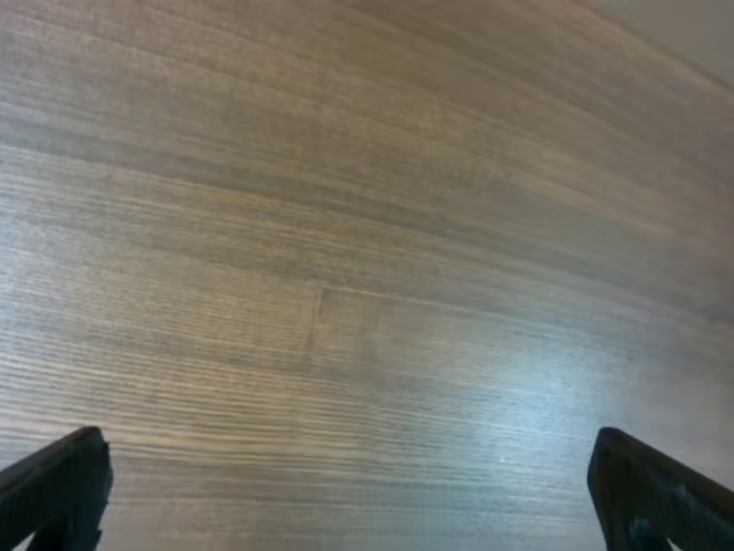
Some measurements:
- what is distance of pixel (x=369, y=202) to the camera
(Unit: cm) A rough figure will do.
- 31 cm or so.
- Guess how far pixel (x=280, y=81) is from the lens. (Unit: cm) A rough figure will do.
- I'd say 30 cm.
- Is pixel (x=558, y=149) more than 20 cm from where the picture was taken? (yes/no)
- yes
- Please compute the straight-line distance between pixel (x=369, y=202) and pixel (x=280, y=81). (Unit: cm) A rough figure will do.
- The distance is about 9 cm.
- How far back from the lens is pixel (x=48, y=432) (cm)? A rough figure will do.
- 22 cm from the camera.
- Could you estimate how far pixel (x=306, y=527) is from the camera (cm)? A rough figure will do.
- Depth: 27 cm.
